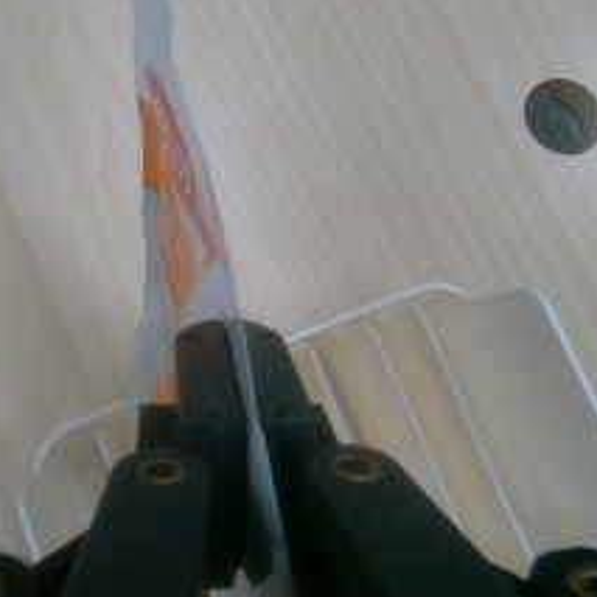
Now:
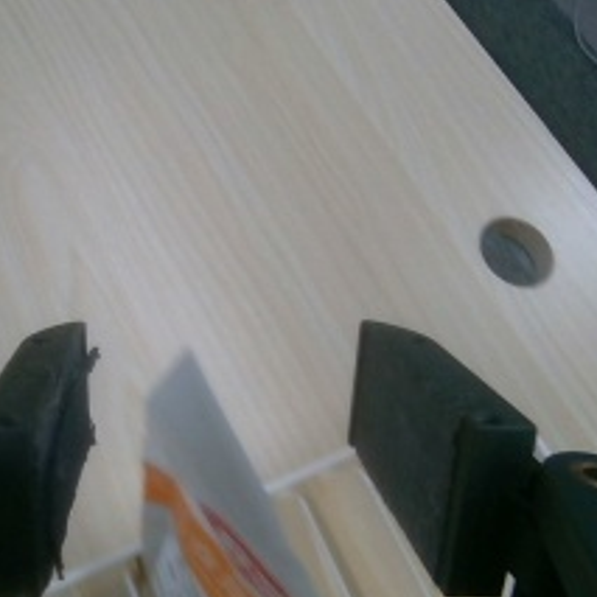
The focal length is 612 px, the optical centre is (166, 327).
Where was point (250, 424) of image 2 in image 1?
[272, 286]
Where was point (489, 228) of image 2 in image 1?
[538, 90]
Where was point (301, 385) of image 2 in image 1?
[324, 249]
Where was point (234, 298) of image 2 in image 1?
[263, 163]
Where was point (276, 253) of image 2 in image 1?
[308, 117]
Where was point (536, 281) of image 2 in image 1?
[581, 148]
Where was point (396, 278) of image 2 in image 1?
[431, 144]
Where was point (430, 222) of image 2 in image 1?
[473, 84]
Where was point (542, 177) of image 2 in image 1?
out of view
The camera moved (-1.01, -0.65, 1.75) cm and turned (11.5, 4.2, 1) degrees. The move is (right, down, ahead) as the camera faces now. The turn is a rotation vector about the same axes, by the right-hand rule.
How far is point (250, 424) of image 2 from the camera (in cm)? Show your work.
Same point in image 1: (272, 286)
Lens distortion: small
Corrected for the turn = (272, 286) rotated by (-11.5, -4.2, -1) degrees = (227, 408)
Disparity in x = 227 - 250 = -23 px
Pixels from centre = 227 - 166 = 61 px
Depth = (focal length × move right - pixels from centre × move ahead) / disparity = (612 × (-1.01) - 61 × 1.75) / (-23) = (-618.12 - 106.75) / (-23) = -724.87 / (-23) = 31.5 cm
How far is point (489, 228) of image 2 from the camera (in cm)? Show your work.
Same point in image 1: (538, 90)
Lens distortion: small
Corrected for the turn = (538, 90) rotated by (-11.5, -4.2, -1) degrees = (459, 224)
Disparity in x = 459 - 489 = -30 px
Pixels from centre = 459 - 166 = 293 px
Depth = (focal length × move right - pixels from centre × move ahead) / disparity = (612 × (-1.01) - 293 × 1.75) / (-30) = (-618.12 - 512.75) / (-30) = -1130.87 / (-30) = 37.7 cm
